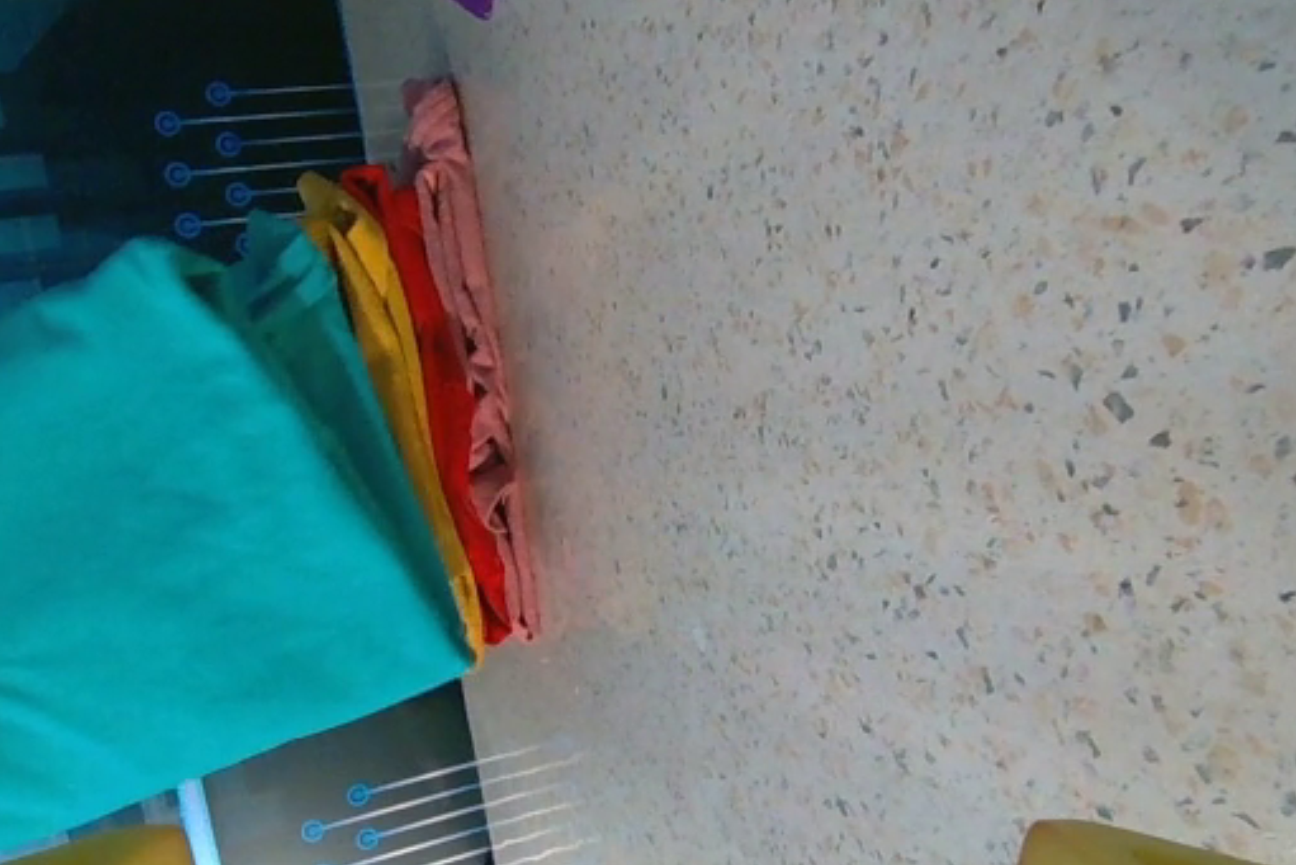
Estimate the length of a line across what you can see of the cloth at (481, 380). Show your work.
Physical span ≈ 24.7 cm
Edges: (425, 84), (530, 637)
Span in pixels = √((530 - 425)² + (637 - 84)²) = 563 px
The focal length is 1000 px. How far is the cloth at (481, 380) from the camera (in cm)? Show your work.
Distance = focal length × physical span / span in pixels = 1000 × 24.7 / 563 = 43.9 cm
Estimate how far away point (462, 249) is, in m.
0.429
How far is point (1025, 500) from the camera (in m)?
0.152
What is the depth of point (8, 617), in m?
0.345
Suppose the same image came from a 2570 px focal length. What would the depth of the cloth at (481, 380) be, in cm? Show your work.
Distance = focal length × physical span / span in pixels = 2570 × 24.7 / 563 = 112.8 cm
